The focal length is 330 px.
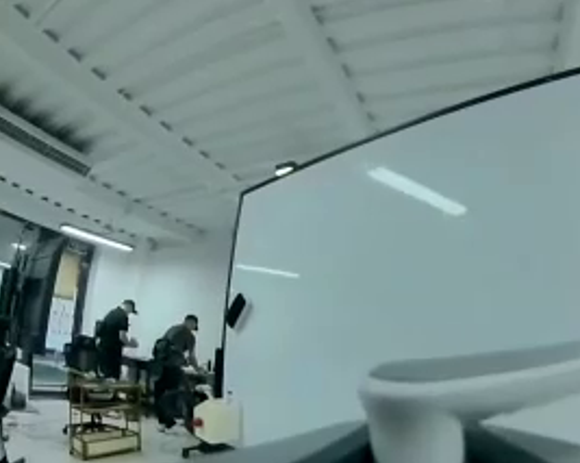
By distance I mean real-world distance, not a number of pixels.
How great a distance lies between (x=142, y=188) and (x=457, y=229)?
14.171 feet

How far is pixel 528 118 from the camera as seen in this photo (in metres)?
0.543

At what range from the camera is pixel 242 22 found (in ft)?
6.271

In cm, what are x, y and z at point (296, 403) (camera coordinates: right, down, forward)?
(-0.5, 44.0, 81.2)

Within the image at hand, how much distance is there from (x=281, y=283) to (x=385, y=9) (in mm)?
1633

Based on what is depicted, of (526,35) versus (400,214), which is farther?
(526,35)

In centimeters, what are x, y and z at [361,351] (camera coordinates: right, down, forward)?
(14.8, 27.0, 70.1)

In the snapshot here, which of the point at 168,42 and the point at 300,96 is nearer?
the point at 168,42

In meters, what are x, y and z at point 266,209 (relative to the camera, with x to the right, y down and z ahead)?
(-0.082, -0.073, 1.160)

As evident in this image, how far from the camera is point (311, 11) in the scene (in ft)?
5.683

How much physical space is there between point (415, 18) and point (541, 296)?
5.990 feet

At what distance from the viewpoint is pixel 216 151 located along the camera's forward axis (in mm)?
3355

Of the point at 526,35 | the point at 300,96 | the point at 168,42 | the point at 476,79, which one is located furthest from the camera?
the point at 300,96

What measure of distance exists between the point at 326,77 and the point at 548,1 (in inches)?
54.98

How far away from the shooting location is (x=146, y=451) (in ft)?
10.513

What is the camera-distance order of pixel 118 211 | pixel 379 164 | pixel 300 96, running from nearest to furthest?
pixel 379 164 < pixel 300 96 < pixel 118 211

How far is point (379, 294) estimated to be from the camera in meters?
0.710

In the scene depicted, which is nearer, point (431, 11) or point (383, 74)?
point (431, 11)

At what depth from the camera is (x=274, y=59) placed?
216.7 centimetres

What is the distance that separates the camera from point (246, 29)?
196.0 centimetres

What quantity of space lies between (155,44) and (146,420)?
4196 mm

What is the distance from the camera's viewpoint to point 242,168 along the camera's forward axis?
3.620 m

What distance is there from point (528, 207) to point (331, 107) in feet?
7.332
